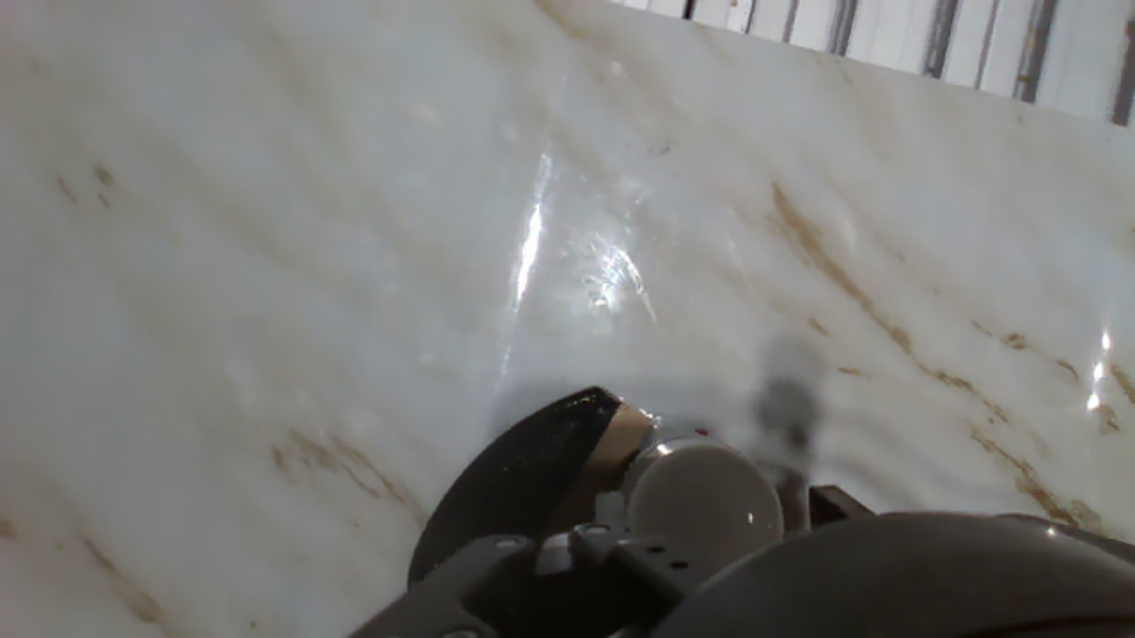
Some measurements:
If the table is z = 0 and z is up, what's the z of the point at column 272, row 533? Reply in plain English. It's 0.0 inches up.
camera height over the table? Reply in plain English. It's 14.0 inches up.
